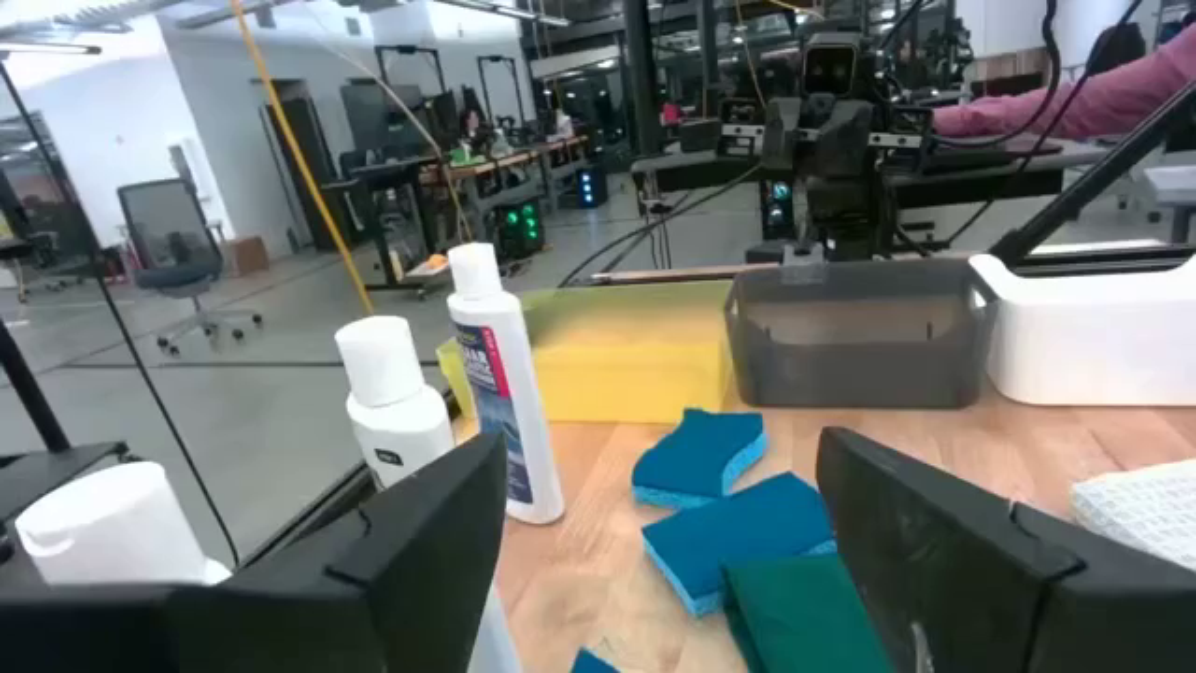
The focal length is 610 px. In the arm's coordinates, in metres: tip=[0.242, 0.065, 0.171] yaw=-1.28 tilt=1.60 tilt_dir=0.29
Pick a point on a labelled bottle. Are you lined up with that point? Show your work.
Labelled bottle: at (483, 307)
Going straight down, the gripper lands: below the picture
Offset right in the picture ≈ -0.084 m
Offset up in the picture ≈ 0.237 m
Picture right, in the arm's axes = (cos(yaw), sin(yaw)) = (cos(-1.28), sin(-1.28)) = (0.287, -0.958)
Picture up, in the arm's axes = (-sin(yaw), cos(yaw)) = (0.958, 0.287)
Move = offset right × picture right + offset up × picture up = -0.084 × (0.287, -0.958) + 0.237 × (0.958, 0.287) = (0.203, 0.148) m
New position = tip + move = (0.242, 0.065) + (0.203, 0.148) = (0.445, 0.213) m
Distance to move = √(0.203² + 0.148²) = 0.251 m
Lined up (within 0.02 m)? 0.251 ≥ 0.02, so no
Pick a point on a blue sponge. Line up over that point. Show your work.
Blue sponge: at (686, 473)
Going straight down, the gripper lands: below the picture
Offset right in the picture ≈ 0.020 m
Offset up in the picture ≈ 0.252 m
Picture right, in the arm's axes = (cos(yaw), sin(yaw)) = (cos(-1.28), sin(-1.28)) = (0.287, -0.958)
Picture up, in the arm's axes = (-sin(yaw), cos(yaw)) = (0.958, 0.287)
Move = offset right × picture right + offset up × picture up = 0.020 × (0.287, -0.958) + 0.252 × (0.958, 0.287) = (0.247, 0.053) m
New position = tip + move = (0.242, 0.065) + (0.247, 0.053) = (0.489, 0.118) m
Distance to move = √(0.247² + 0.053²) = 0.253 m
Already lined up (within 0.02 m)? 0.253 ≥ 0.02, so no
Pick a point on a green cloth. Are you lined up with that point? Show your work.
Green cloth: at (798, 619)
Going straight down, the gripper lands: below the picture
Offset right in the picture ≈ 0.053 m
Offset up in the picture ≈ 0.115 m
Picture right, in the arm's axes = (cos(yaw), sin(yaw)) = (cos(-1.28), sin(-1.28)) = (0.287, -0.958)
Picture up, in the arm's axes = (-sin(yaw), cos(yaw)) = (0.958, 0.287)
Move = offset right × picture right + offset up × picture up = 0.053 × (0.287, -0.958) + 0.115 × (0.958, 0.287) = (0.125, -0.018) m
New position = tip + move = (0.242, 0.065) + (0.125, -0.018) = (0.367, 0.047) m
Distance to move = √(0.125² + (-0.018)²) = 0.126 m
Lined up (within 0.02 m)? 0.126 ≥ 0.02, so no
